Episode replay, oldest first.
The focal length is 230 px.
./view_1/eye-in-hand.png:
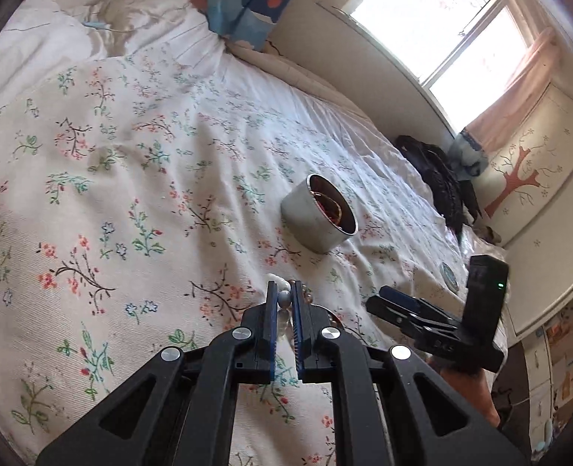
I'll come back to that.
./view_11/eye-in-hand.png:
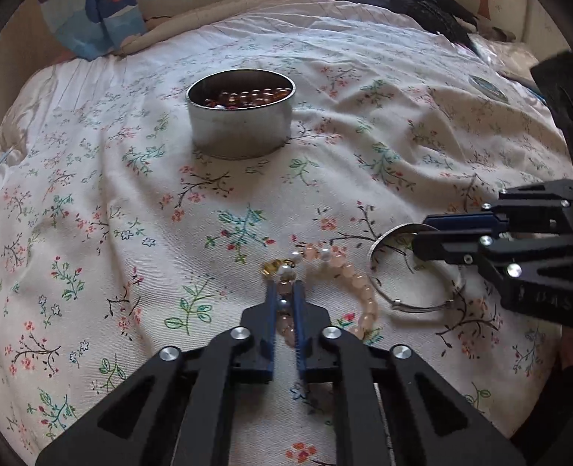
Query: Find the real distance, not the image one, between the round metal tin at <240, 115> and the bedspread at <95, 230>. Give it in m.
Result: 0.160 metres
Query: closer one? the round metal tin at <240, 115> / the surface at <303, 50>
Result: the round metal tin at <240, 115>
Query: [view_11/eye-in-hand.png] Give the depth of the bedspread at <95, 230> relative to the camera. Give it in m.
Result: 0.152 metres
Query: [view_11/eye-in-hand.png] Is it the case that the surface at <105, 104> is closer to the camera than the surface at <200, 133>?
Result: nope
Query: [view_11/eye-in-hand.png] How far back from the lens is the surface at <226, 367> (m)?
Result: 0.061 metres
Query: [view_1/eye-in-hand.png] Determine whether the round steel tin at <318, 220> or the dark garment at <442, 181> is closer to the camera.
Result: the round steel tin
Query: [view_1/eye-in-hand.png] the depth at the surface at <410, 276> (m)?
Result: 0.347 metres
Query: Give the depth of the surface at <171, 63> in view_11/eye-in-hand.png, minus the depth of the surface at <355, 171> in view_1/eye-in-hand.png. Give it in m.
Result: -0.179 metres
